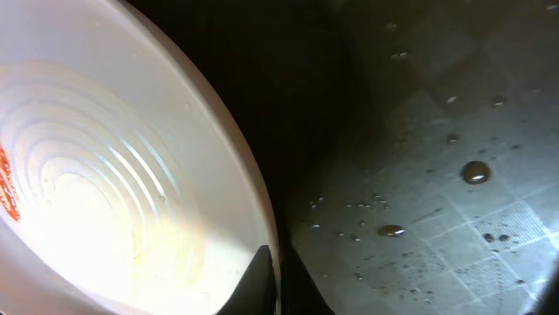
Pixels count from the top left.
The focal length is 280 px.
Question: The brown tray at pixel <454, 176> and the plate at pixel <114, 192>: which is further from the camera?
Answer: The plate

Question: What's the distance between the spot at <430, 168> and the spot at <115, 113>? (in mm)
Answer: Approximately 100 mm

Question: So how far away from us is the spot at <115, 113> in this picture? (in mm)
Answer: Approximately 97 mm

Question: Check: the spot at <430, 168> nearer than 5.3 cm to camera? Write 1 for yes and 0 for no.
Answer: 0

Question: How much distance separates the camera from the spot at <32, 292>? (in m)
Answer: Approximately 0.151 m

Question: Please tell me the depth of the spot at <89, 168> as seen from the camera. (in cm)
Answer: Approximately 11.1 cm

